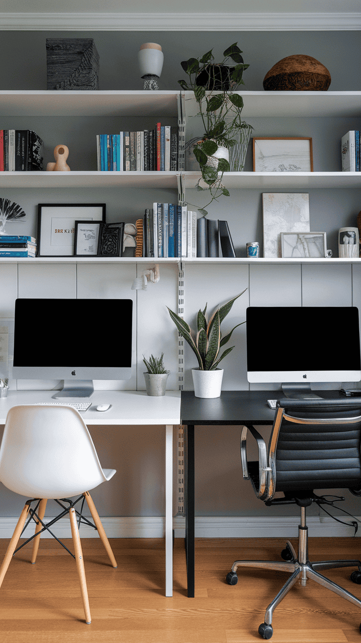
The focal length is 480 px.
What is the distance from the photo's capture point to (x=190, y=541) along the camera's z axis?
2.01 metres

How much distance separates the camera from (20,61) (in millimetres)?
2593

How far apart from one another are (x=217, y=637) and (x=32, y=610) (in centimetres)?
77

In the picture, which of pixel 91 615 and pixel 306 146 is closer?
pixel 91 615

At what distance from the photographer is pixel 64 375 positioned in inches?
95.1

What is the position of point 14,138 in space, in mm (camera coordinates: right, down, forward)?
(-842, -925, 2391)

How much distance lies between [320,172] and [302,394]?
111cm

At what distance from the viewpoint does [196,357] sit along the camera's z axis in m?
2.54

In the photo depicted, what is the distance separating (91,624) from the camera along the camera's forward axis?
189 centimetres

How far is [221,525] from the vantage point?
2610mm

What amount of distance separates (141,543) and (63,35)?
9.20ft

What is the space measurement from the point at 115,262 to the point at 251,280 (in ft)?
2.49

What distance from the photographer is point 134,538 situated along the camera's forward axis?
2.59 meters

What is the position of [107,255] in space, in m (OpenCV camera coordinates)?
(-0.38, -0.35, 2.48)

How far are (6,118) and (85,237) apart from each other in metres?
0.80

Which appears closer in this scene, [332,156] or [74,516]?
[74,516]

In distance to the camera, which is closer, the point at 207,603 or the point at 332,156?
the point at 207,603

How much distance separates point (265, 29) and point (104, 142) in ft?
3.67

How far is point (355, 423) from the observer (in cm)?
183

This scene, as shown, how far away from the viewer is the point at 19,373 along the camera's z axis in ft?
7.96

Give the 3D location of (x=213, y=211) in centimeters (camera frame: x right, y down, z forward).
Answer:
(18, -61, 262)
